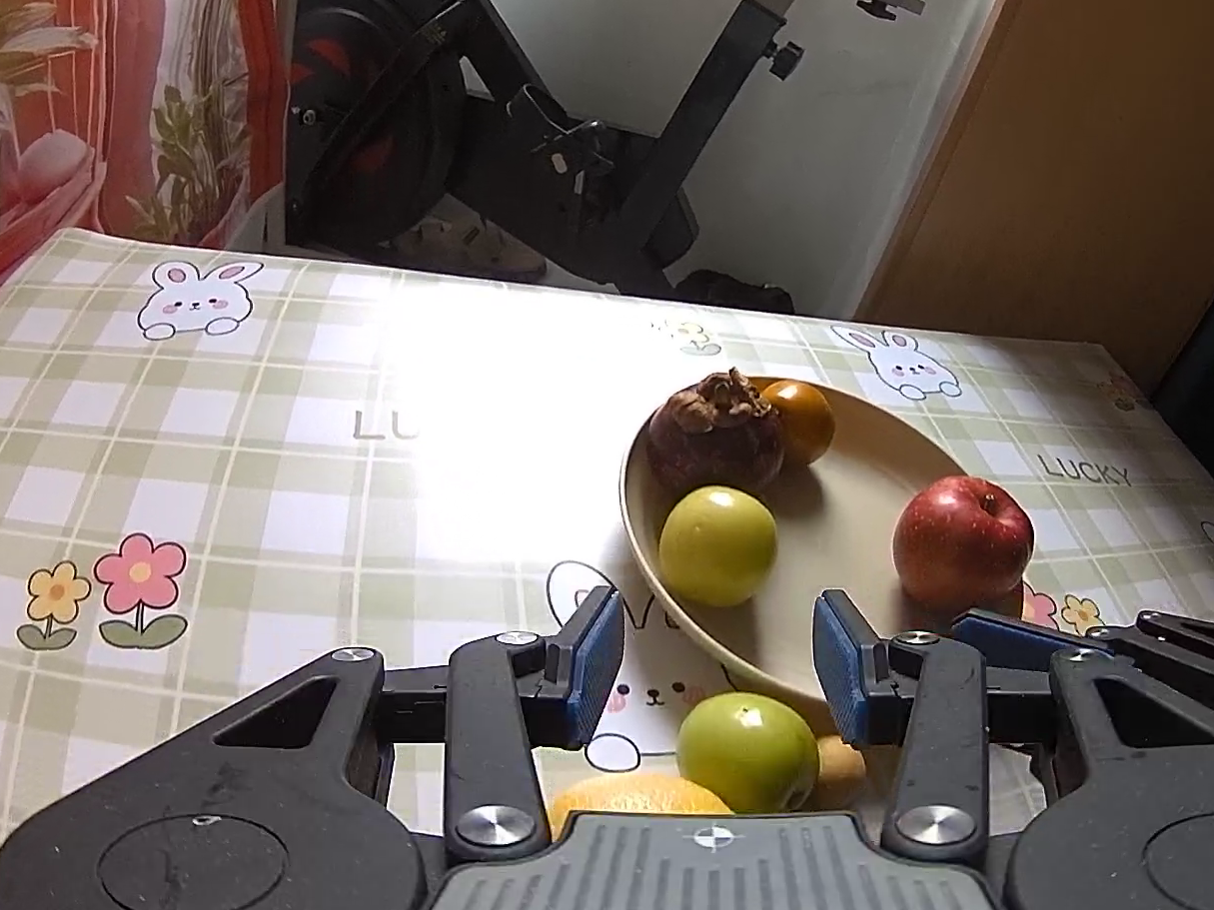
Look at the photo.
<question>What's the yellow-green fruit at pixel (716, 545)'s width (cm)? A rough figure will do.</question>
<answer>Approximately 4 cm</answer>
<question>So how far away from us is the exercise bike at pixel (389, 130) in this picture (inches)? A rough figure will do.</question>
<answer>Approximately 40 in</answer>
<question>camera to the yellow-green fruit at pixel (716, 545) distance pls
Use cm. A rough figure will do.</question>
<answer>Approximately 28 cm</answer>
